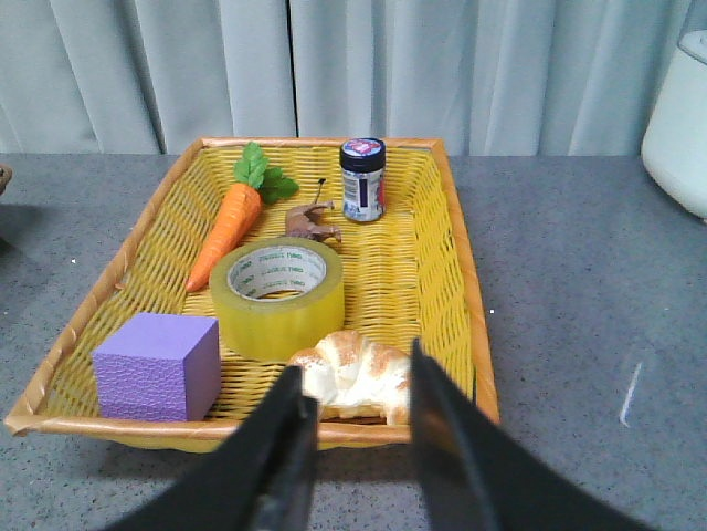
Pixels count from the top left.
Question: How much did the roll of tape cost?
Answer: I can't tell what the tape cost from a photo.

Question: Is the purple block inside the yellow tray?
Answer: Yes, the purple block is in the front left corner of the yellow tray.

Question: Is the yellow basket at <458, 254> leftward or rightward of the gripper?
Answer: right

Question: lateral offset of the toy carrot at <230, 227> from the gripper fingers?
Answer: left by 12.2 centimetres

Question: Does reaching the purple block at <155, 365> mean moving the hand left or right?
Answer: left

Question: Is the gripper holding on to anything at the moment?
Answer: It doesn't appear to be holding anything, as its blurry dark fingers are apart, near the croissant-shaped item.

